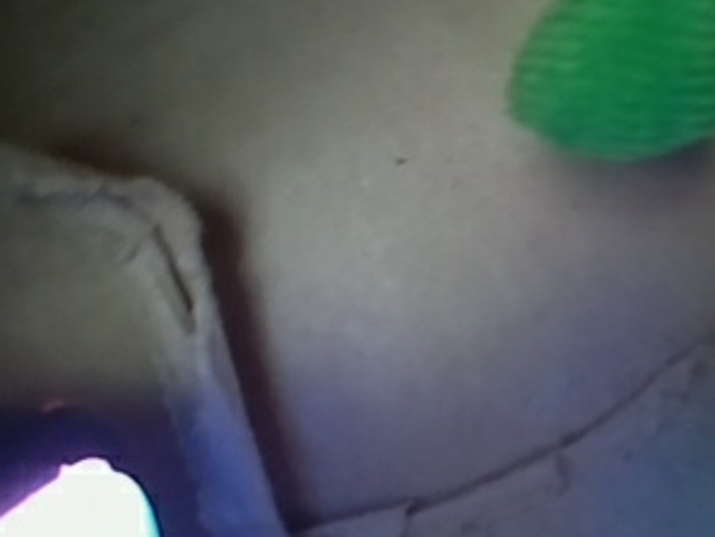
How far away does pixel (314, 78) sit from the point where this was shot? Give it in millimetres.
About 83 mm
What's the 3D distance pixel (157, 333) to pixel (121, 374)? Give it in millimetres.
About 6 mm
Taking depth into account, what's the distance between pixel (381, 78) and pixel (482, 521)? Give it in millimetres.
About 46 mm
